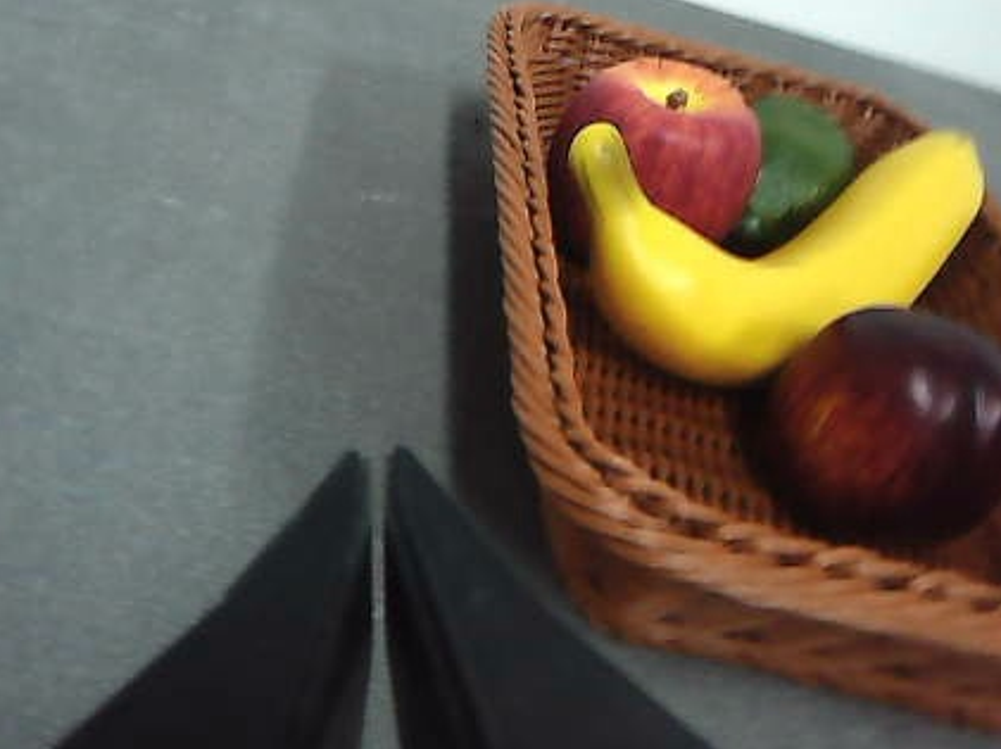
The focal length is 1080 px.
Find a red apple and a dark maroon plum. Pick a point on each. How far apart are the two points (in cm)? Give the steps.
Red apple: pixel (671, 139), depth ≈ 34.4 cm
Dark maroon plum: pixel (892, 419), depth ≈ 27.5 cm
Offset across the image ≈ 8.5 cm
Depth offset = 34.4 - 27.5 = 6.9 cm
Distance = √(offset across the image² + depth offset²) = √(8.5² + 6.9²) = 10.9 cm
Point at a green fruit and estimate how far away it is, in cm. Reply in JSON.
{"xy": [802, 162], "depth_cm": 39.4}
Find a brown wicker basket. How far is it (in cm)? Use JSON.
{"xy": [552, 438], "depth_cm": 22.6}
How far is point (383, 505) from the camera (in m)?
0.279
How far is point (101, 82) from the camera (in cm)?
42.2
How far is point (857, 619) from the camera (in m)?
0.215
